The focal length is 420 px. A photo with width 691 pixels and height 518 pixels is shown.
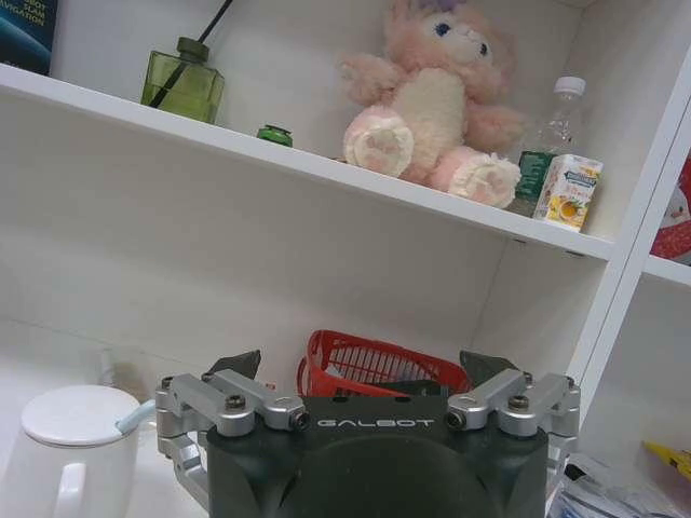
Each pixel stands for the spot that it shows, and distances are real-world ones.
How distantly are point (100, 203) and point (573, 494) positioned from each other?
29.43 inches

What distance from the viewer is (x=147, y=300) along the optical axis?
64.4 cm

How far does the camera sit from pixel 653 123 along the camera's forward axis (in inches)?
15.91

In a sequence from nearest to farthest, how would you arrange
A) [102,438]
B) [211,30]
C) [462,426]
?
1. [462,426]
2. [102,438]
3. [211,30]

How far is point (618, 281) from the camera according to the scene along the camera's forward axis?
1.366 ft

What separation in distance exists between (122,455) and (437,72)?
51.0 centimetres

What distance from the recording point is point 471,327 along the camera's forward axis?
66.8 centimetres

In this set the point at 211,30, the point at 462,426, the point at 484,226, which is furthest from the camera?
the point at 211,30

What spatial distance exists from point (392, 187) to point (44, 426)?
0.334 meters

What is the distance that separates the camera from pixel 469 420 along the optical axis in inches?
5.01

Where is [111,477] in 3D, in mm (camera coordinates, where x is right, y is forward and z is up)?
(-176, 323, -166)

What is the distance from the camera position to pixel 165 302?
25.40 inches

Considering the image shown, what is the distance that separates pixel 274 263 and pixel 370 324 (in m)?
0.176

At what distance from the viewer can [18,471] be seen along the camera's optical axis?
0.300 m

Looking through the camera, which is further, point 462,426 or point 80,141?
point 80,141

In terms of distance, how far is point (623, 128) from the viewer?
44.4 centimetres

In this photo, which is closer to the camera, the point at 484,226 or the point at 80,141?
the point at 484,226

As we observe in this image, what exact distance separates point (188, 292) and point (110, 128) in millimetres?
261

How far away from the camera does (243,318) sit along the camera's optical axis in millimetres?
653

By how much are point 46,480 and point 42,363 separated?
31.8cm

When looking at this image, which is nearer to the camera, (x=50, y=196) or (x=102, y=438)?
(x=102, y=438)

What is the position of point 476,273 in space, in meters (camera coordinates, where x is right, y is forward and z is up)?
(0.211, 0.654, -0.017)

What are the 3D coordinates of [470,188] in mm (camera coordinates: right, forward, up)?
(136, 440, 77)
